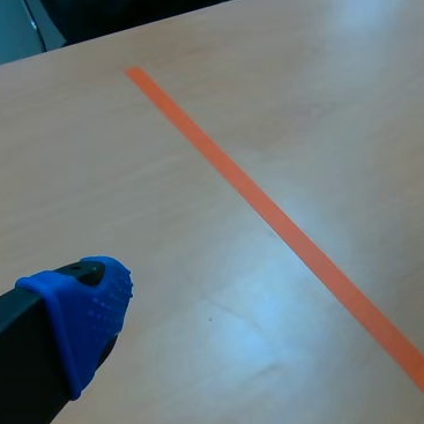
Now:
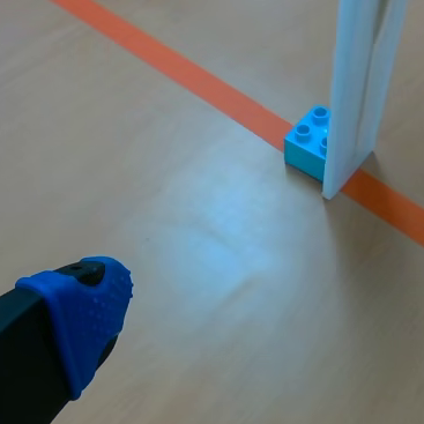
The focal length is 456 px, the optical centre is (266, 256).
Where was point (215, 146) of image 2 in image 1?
[272, 263]
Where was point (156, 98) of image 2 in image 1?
[238, 219]
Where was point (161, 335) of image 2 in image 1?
[205, 390]
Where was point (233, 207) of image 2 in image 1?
[275, 311]
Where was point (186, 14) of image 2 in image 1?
[272, 161]
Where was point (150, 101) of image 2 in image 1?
[234, 220]
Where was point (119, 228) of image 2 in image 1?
[193, 307]
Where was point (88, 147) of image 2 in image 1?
[183, 243]
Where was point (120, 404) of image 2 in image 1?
out of view
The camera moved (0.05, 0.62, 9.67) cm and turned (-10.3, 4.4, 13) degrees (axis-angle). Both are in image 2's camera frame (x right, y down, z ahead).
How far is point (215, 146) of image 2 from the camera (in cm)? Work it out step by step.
In image 1: (272, 263)
Lens distortion: small
With the camera's turn undone = (272, 263) rotated by (10.3, -4.4, -13) degrees = (229, 183)
Parallax in y = 183 - 146 = 37 px
Pixels from centre = 183 - 256 = -73 px
Depth = (focal length * move down - pixels from centre * move ahead) / parallax = (456 * 0.62 - (-73) * 9.67) / 37 = (282.72 - (-705.91)) / 37 = 988.63 / 37 = 26.7 cm
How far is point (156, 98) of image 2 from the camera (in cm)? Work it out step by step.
In image 1: (238, 219)
Lens distortion: small
With the camera's turn undone = (238, 219) rotated by (10.3, -4.4, -13) degrees = (184, 146)
Parallax in y = 146 - 98 = 48 px
Pixels from centre = 146 - 256 = -110 px
Depth = (focal length * move down - pixels from centre * move ahead) / parallax = (456 * 0.62 - (-110) * 9.67) / 48 = (282.72 - (-1063.7)) / 48 = 1346.42 / 48 = 28.1 cm
